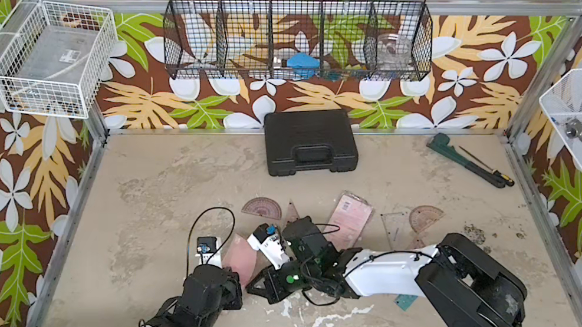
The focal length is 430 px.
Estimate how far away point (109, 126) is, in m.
1.26
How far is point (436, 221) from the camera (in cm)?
104.9
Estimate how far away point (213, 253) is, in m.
0.78
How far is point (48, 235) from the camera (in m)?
1.02
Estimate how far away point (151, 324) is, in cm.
64.9
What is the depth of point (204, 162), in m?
1.17
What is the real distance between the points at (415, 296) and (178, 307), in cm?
36.9
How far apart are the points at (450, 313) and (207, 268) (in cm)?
38.3
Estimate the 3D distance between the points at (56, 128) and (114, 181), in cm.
18.5
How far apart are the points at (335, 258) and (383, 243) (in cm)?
28.4
